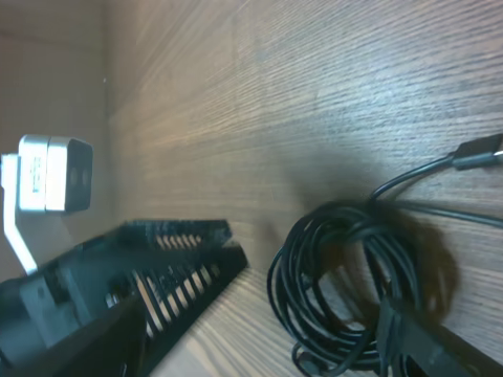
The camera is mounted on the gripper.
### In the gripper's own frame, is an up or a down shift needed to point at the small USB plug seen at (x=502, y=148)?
up

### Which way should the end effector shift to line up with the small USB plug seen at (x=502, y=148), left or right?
right

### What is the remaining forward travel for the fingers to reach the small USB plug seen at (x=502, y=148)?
55 millimeters

